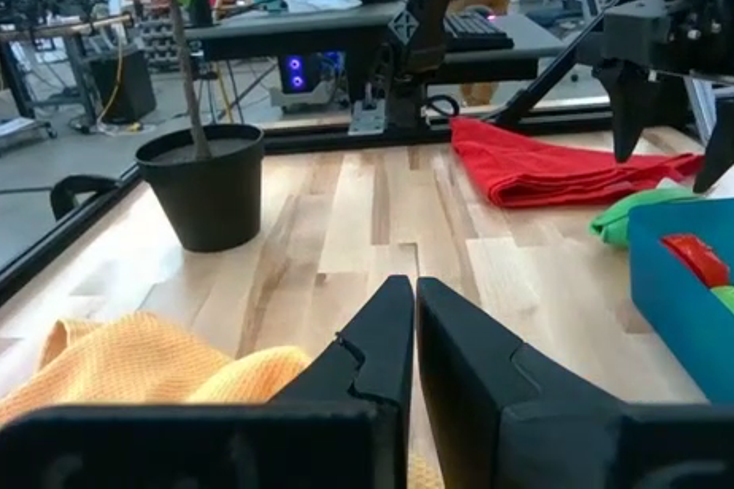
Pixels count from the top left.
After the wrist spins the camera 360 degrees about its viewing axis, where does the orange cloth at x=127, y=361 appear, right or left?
left

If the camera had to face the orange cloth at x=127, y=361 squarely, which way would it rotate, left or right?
left

